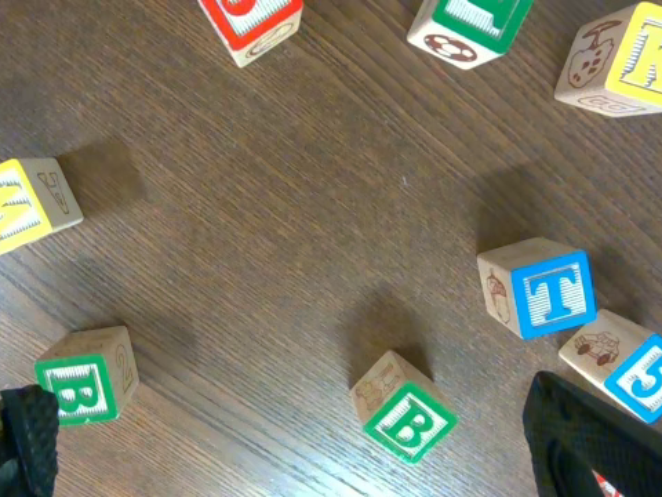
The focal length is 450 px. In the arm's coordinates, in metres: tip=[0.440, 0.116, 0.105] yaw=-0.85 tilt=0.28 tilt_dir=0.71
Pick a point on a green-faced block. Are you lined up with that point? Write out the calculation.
Green-faced block: pixel (86, 370)
Spot straight below the gripper: (275, 279)
Offset right in the picture: about -0.077 m
Offset up in the picture: about -0.033 m
Picture right, in the arm's axes = (cos(yaw), sin(yaw)) = (cos(-0.85), sin(-0.85)) = (0.660, -0.751)
Picture up, in the arm's axes = (-sin(yaw), cos(yaw)) = (0.751, 0.660)
Move = offset right * picture right + offset up * picture up = -0.077 * (0.660, -0.751) + (-0.033) * (0.751, 0.660) = (-0.076, 0.036) m
Goal = tip + move = (0.440, 0.116) + (-0.076, 0.036) = (0.364, 0.152) m
Distance to move = sqrt((-0.076)^2 + 0.036^2) = 0.084 m
Lined up (within 0.02 m)? 0.084 >= 0.02, so no
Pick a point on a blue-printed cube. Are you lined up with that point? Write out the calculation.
Blue-printed cube: pixel (535, 278)
Spot straight below the gripper: (275, 279)
Offset right in the picture: about 0.102 m
Offset up in the picture: about 0.009 m
Picture right, in the arm's axes = (cos(yaw), sin(yaw)) = (cos(-0.85), sin(-0.85)) = (0.660, -0.751)
Picture up, in the arm's axes = (-sin(yaw), cos(yaw)) = (0.751, 0.660)
Move = offset right * picture right + offset up * picture up = 0.102 * (0.660, -0.751) + 0.009 * (0.751, 0.660) = (0.074, -0.071) m
Goal = tip + move = (0.440, 0.116) + (0.074, -0.071) = (0.514, 0.045) m
Distance to move = sqrt(0.074^2 + (-0.071)^2) = 0.103 m
Lined up (within 0.02 m)? 0.103 >= 0.02, so no
